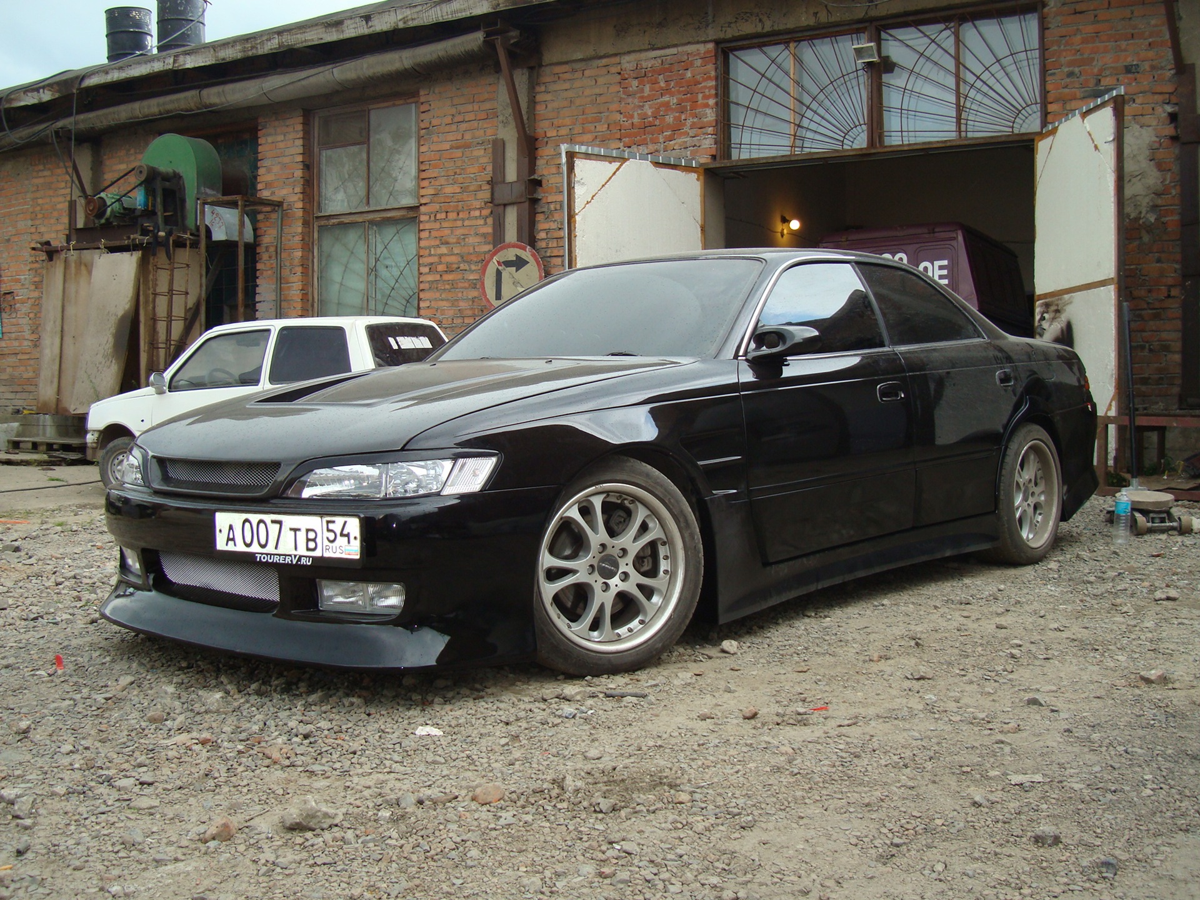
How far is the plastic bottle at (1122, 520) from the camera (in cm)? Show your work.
Endpoints: (1124, 489), (1119, 545)
Real size ≈ 30.0 cm
Size in the image = √((1124 - 1119)² + (545 - 489)²) = 56 px
Focal length ≈ 1100 px
Depth = focal length × real size / size in the image = 1100 × 30.0 / 56 = 589.3 cm
